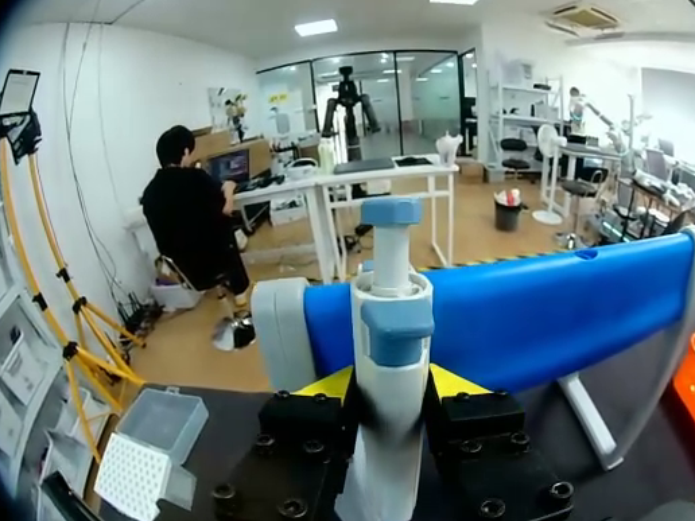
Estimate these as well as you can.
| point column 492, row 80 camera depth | 330.7 cm |
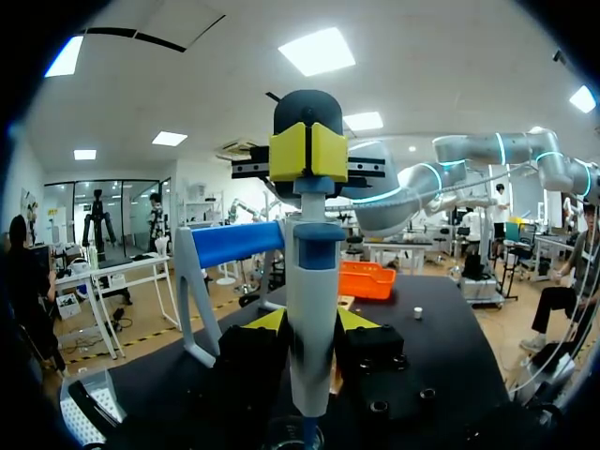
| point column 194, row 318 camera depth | 176.0 cm |
